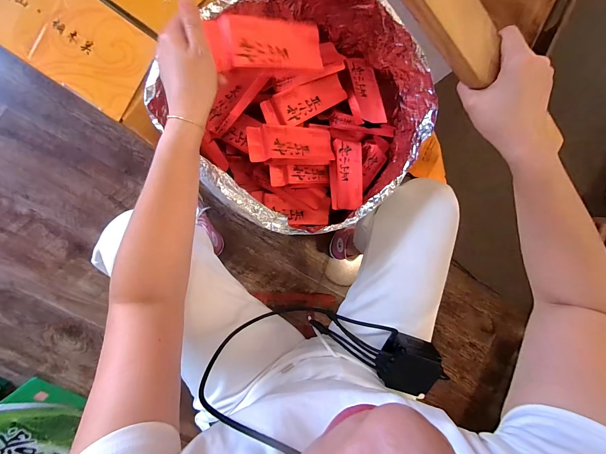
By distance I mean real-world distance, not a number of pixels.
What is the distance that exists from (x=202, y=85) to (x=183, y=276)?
0.214 metres

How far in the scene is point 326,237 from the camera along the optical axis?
886 millimetres

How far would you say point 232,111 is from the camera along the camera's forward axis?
0.425 metres

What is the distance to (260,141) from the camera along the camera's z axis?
41.7 centimetres

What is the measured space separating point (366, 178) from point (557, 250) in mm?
298

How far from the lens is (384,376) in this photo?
44.9 centimetres

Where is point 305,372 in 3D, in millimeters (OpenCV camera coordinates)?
(4, 219, 428)

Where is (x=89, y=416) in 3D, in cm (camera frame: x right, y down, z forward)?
(-17.4, 15.5, 23.2)

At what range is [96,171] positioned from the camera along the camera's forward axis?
0.766 meters

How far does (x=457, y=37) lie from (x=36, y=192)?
0.964 meters

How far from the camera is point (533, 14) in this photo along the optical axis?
0.495 metres

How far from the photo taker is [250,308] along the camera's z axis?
1.559ft

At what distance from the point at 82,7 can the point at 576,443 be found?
0.799 m

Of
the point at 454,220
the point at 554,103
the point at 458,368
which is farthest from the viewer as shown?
the point at 554,103

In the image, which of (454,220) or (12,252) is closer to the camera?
(454,220)

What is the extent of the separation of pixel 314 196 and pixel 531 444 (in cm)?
37.4

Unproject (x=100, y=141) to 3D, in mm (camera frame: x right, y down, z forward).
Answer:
(-545, -231, 765)

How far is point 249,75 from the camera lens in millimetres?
417

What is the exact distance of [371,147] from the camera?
19.48 inches

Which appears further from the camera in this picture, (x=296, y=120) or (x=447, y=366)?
(x=447, y=366)

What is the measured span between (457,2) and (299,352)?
0.486m

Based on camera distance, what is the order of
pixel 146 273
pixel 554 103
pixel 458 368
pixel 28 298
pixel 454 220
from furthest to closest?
pixel 554 103 > pixel 458 368 > pixel 28 298 > pixel 454 220 > pixel 146 273

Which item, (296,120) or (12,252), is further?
(12,252)
